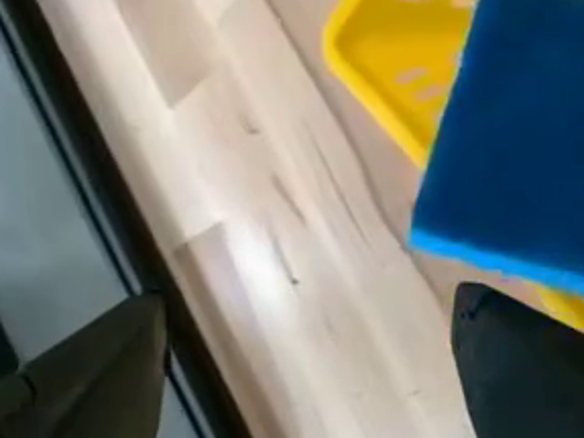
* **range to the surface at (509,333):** 9cm.
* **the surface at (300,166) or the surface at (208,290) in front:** The surface at (300,166).
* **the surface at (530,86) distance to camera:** 13cm.
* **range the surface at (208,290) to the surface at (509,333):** 23cm.
